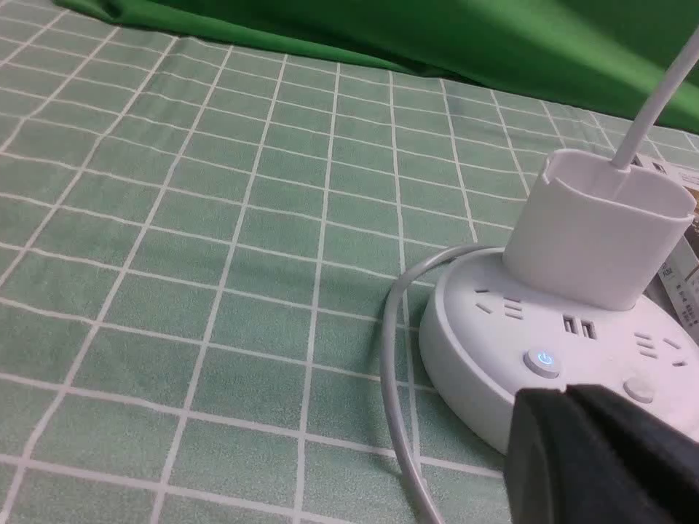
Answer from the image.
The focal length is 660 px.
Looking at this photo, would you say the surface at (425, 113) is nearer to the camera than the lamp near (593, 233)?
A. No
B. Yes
A
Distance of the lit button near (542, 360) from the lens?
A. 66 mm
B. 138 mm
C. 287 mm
C
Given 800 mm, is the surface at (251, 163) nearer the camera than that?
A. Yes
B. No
A
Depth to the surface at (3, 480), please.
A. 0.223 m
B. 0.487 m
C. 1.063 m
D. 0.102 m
A
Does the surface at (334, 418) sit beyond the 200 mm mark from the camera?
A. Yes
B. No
A
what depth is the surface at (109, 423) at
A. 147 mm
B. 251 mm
B
